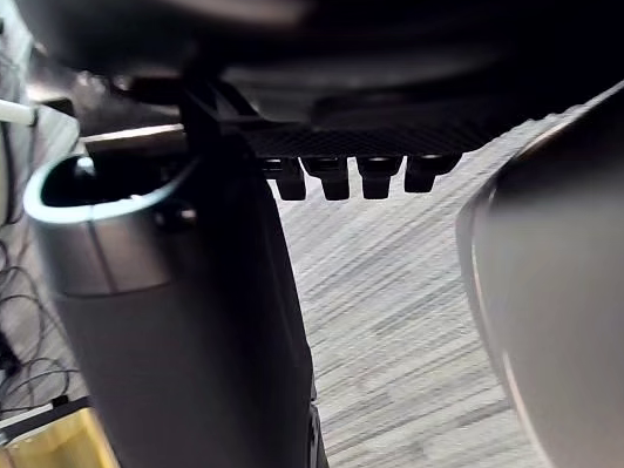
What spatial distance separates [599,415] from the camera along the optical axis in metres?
0.076

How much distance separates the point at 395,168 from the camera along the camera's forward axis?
103mm

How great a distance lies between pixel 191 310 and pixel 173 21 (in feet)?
0.113

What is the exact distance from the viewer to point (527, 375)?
0.076 m

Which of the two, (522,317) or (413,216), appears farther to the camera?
(413,216)

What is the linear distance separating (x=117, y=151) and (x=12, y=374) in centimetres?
153.1

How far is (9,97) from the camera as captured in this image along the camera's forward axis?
1.137 metres

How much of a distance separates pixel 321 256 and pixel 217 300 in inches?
23.33

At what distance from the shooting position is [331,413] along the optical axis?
0.636 m

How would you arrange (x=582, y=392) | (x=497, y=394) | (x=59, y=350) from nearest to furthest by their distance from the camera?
(x=582, y=392)
(x=497, y=394)
(x=59, y=350)

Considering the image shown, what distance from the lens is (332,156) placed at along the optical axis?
0.079 meters

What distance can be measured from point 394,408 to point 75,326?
620 millimetres

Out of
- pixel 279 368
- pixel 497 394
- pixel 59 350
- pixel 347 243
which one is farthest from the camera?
pixel 59 350

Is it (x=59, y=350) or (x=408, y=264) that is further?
(x=59, y=350)

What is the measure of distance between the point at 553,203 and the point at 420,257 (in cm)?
47.5

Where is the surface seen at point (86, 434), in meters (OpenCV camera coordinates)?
(-0.504, 0.450, 0.816)

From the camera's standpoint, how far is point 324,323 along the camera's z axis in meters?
0.639

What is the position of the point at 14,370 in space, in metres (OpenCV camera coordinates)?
(-0.944, 0.434, 1.172)

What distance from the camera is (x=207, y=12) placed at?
4.1 cm

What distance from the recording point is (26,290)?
1143mm

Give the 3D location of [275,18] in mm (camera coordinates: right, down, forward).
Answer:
(-4, -25, 42)

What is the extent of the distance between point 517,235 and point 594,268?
1.9cm

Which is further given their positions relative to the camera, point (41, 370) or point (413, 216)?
point (41, 370)
